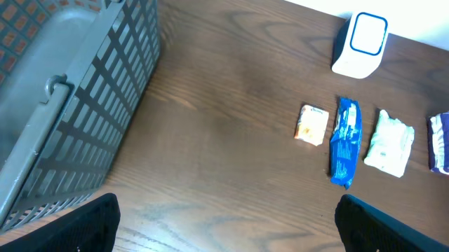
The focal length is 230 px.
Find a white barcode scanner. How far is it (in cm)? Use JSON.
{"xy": [360, 40], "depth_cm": 48.4}
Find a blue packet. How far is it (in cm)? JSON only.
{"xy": [346, 137], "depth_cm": 47.2}
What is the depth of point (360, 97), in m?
0.53
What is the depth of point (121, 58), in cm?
28.5
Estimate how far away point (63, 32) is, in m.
0.48
